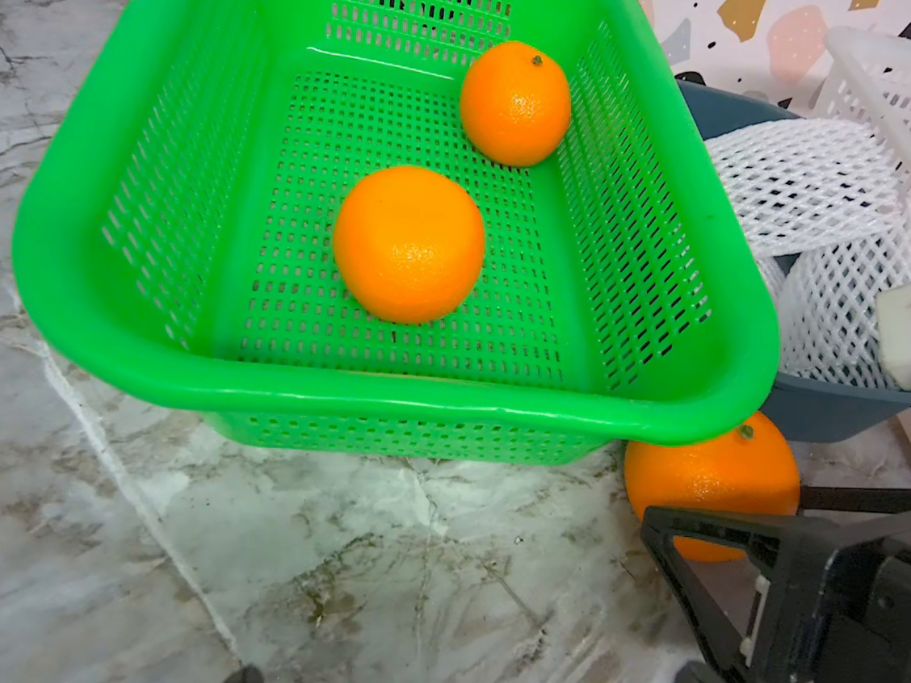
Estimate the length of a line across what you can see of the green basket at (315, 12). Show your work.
Physical span ~ 25.6 cm
Opposite edges: (50, 148), (720, 188)
Span in pixels = sqrt((720 - 50)**2 + (188 - 148)**2) = 671 px
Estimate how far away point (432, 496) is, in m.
0.25
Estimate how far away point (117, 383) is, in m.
0.15
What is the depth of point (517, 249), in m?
0.34
